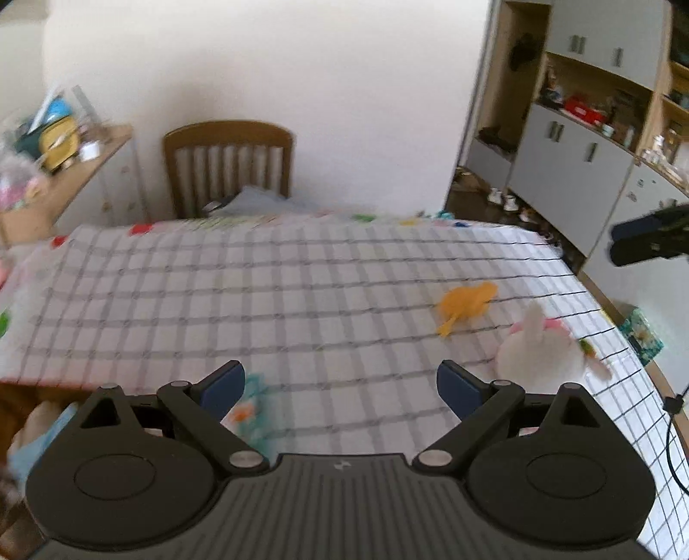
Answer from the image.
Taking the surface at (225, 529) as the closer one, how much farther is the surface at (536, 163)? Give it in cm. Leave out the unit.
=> 196.8
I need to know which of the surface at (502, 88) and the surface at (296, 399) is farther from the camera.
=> surface at (502, 88)
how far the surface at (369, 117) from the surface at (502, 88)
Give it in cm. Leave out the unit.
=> 226.2
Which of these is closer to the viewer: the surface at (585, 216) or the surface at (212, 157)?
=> surface at (212, 157)
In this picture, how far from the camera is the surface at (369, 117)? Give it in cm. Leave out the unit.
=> 105.8
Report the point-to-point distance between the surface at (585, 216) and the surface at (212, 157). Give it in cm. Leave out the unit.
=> 219.3
